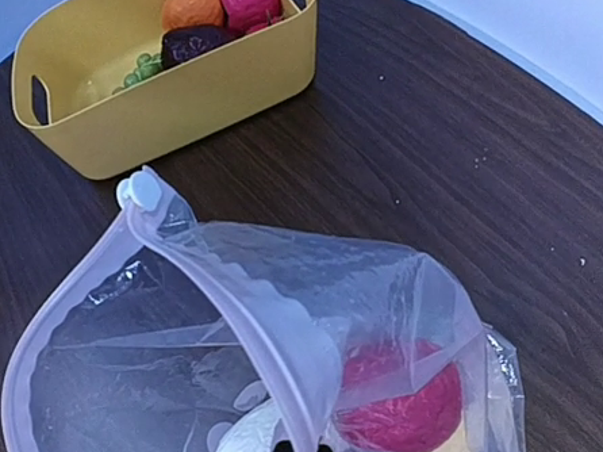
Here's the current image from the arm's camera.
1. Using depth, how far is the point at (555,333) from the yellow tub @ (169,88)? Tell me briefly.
The point at (555,333) and the yellow tub @ (169,88) sit about 15.2 inches from each other.
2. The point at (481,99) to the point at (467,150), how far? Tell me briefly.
Measured in 3D, the distance from the point at (481,99) to the point at (467,150) is 2.9 inches.
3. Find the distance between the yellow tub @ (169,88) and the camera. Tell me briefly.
The yellow tub @ (169,88) sits 14.6 inches from the camera.
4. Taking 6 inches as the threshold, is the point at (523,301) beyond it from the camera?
Yes
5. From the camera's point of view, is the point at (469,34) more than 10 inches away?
Yes
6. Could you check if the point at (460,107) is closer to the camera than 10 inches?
No
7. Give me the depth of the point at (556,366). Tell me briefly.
The depth of the point at (556,366) is 12.8 inches.
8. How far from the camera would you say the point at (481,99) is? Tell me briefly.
The distance between the lens and the point at (481,99) is 17.7 inches.
